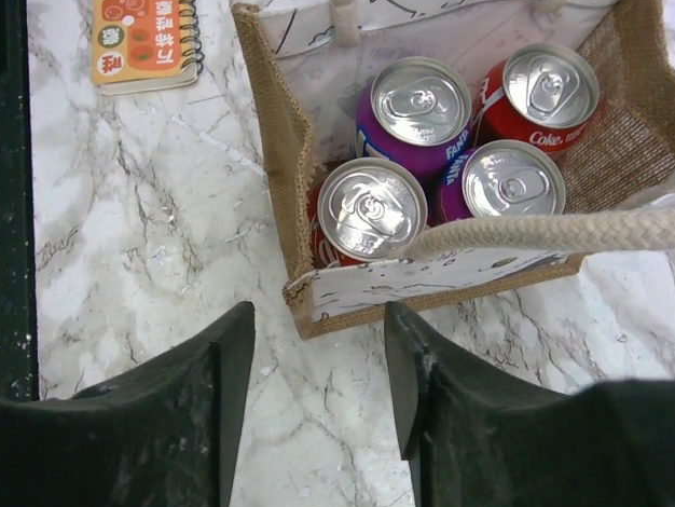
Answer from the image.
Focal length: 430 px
<question>What is the true 3D distance from the surface at (206, 215) to the surface at (610, 70) in metres? Just the number.</question>
<answer>0.274</answer>
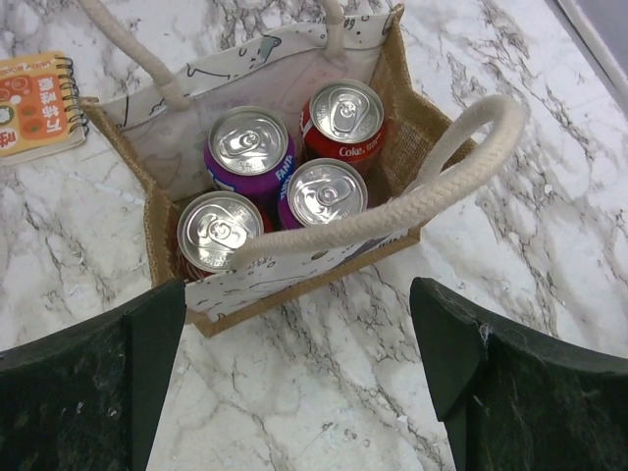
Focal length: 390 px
<question>What is the true 3D distance from the surface at (448, 327) to the surface at (440, 308) in metres? Just the number.</question>
<answer>0.008</answer>
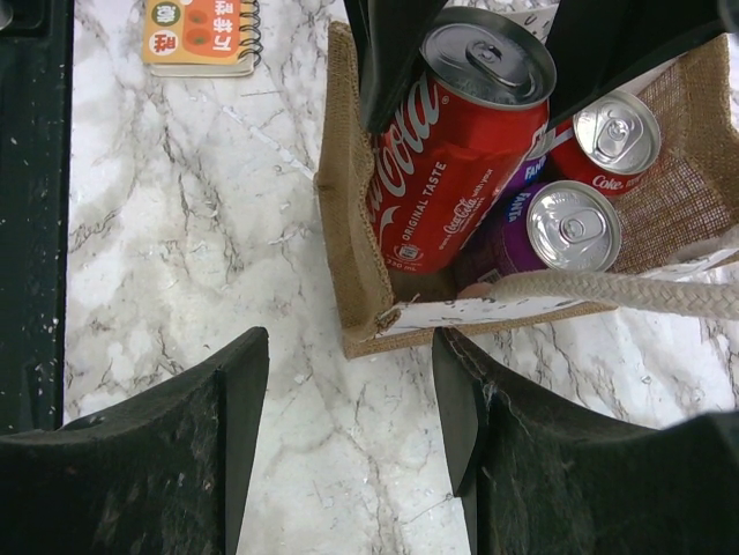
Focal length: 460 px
<question>What is the true 3D distance from the surface at (50, 236) to the surface at (576, 249) in metres? Just the number.</question>
<answer>0.338</answer>
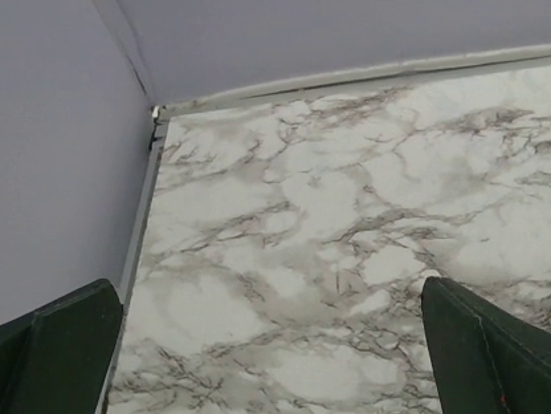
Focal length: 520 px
<question>What is the true 3D distance from the surface at (137, 382) to the surface at (163, 324) in metres? Just the number.</question>
<answer>0.059</answer>
